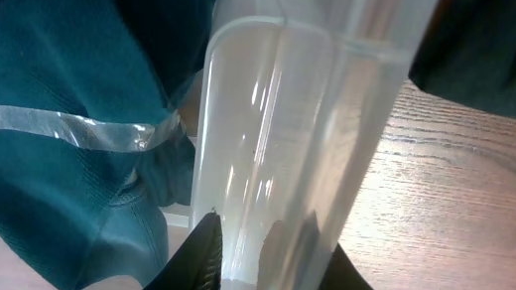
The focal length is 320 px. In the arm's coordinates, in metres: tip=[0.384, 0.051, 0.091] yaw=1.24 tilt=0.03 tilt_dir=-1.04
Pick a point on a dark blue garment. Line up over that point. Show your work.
Dark blue garment: at (46, 48)
Where the gripper would land: (251, 97)
Gap right in the image ~ -0.068 m
Gap up in the image ~ 0.045 m
Image right, in the arm's axes = (cos(yaw), sin(yaw)) = (cos(1.24), sin(1.24)) = (0.325, 0.946)
Image up, in the arm's axes = (-sin(yaw), cos(yaw)) = (-0.946, 0.325)
Move = gap right * image right + gap up * image up = -0.068 * (0.325, 0.946) + 0.045 * (-0.946, 0.325) = (-0.065, -0.050) m
Goal = tip + move = (0.384, 0.051) + (-0.065, -0.050) = (0.319, 0.001) m
Distance to move = sqrt((-0.065)**2 + (-0.050)**2) = 0.082 m
Already lined up (within 0.02 m)? 0.082 >= 0.02, so no
